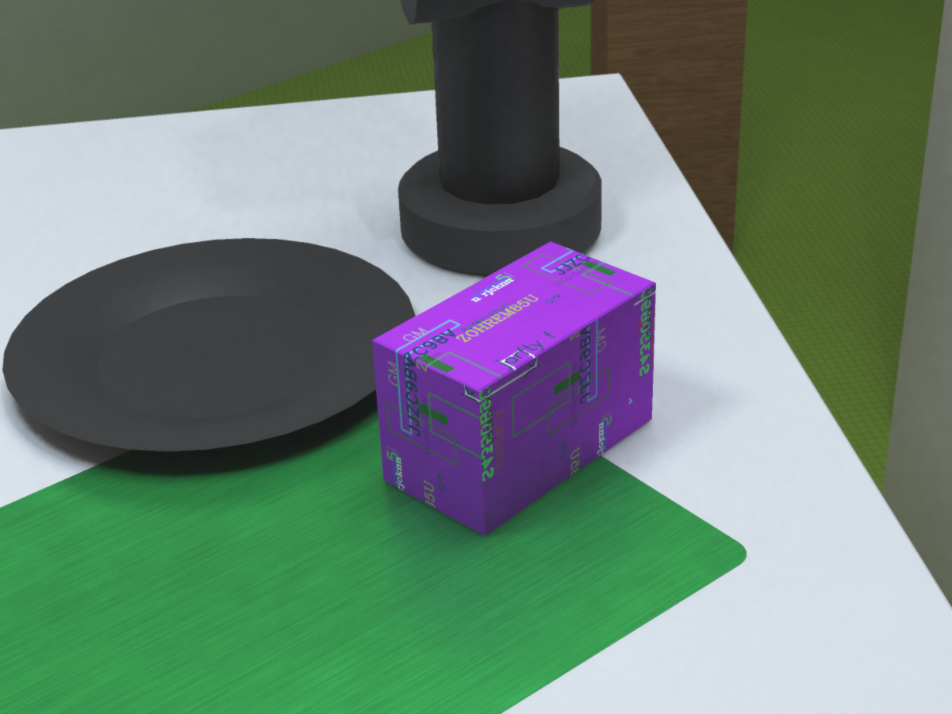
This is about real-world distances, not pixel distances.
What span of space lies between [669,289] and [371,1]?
2858 millimetres

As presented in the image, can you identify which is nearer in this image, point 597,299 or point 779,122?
point 597,299

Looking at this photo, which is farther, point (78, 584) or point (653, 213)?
point (653, 213)

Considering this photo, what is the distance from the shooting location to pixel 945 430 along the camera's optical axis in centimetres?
124.9

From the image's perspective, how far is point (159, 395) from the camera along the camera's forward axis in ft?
2.586

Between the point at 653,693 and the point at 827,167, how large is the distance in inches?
100.88

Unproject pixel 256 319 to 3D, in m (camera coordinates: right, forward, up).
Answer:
(-0.118, 0.849, 0.020)

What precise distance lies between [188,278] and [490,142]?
185 millimetres

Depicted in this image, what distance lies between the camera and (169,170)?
3.365ft

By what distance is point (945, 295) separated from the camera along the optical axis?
122.1cm

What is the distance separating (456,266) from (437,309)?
185 millimetres

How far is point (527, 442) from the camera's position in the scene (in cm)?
68.8

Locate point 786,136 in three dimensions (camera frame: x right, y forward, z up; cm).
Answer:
(62.7, 317.5, 44.6)

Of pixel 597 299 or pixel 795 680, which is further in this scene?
pixel 597 299

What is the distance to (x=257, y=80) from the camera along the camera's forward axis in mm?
3478

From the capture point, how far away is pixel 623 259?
903 millimetres

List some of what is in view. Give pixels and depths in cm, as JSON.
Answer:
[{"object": "box", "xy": [515, 384], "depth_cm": 66.6}]

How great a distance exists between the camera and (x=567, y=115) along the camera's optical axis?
1.080 metres
